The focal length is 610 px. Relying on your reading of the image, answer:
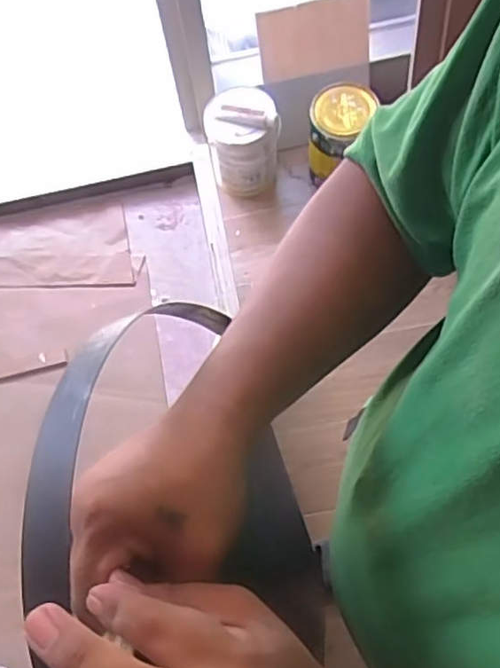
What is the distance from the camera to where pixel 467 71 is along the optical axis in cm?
30.8

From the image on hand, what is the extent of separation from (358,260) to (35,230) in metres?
0.984

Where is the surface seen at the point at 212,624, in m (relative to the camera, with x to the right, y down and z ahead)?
(-0.015, 0.118, 0.234)

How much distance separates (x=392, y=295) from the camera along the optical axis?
0.409 meters

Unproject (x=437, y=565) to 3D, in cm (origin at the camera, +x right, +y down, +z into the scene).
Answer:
(9.3, 11.6, 29.5)

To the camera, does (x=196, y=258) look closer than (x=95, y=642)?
No

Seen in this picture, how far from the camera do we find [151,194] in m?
1.217

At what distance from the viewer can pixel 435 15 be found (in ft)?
3.935

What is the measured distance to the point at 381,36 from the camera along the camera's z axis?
1.494 meters

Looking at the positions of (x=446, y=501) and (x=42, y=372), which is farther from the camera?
(x=42, y=372)

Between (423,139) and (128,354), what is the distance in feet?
2.920

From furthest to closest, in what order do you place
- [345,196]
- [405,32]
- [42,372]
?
[405,32]
[42,372]
[345,196]

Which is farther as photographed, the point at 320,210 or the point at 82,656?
the point at 320,210

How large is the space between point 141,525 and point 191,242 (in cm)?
97.1

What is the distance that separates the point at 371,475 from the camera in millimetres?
352

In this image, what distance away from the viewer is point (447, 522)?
281 mm

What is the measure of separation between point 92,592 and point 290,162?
1418 mm

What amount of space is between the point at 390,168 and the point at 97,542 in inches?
10.11

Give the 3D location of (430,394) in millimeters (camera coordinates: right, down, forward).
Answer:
(86, 30, 293)

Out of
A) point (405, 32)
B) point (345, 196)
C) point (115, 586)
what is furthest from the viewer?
point (405, 32)

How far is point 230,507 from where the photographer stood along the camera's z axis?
0.291 metres

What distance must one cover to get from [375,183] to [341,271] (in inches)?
2.31

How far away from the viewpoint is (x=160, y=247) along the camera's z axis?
3.959ft
